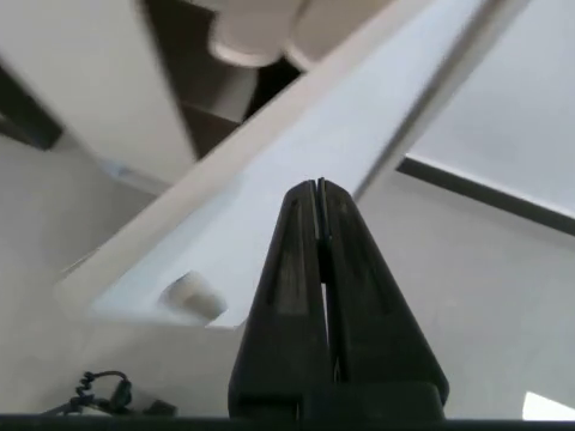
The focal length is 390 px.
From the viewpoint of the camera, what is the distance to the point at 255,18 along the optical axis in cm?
40.4

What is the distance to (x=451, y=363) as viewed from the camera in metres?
0.782

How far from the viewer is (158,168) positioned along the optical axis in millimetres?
847

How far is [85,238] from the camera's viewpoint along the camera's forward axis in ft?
2.954

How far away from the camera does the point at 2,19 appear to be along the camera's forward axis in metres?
0.492

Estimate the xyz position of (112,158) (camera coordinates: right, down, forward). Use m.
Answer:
(-0.411, -0.133, 0.916)

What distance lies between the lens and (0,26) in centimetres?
51.2

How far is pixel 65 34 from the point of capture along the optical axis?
1.541 ft

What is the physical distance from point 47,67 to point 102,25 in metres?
0.210

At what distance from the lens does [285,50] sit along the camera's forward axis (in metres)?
0.397

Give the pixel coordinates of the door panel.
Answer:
(267, 178)

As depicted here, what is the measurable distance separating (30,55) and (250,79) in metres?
0.320

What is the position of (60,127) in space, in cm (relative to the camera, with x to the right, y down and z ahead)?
(-55.1, -21.4, 94.7)
